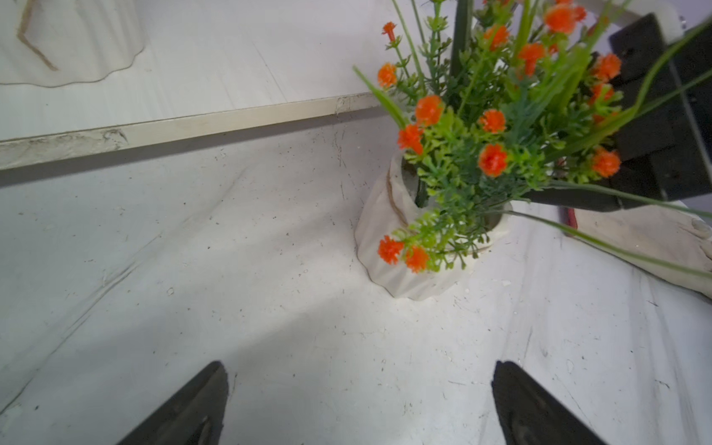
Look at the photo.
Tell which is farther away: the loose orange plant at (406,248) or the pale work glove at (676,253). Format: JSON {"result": "pale work glove"}
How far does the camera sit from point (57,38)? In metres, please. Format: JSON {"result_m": 0.145}
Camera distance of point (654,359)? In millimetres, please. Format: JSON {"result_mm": 248}
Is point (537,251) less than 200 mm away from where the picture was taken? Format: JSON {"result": false}
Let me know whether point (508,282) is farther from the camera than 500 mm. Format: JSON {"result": false}
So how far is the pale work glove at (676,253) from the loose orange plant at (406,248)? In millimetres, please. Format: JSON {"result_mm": 386}
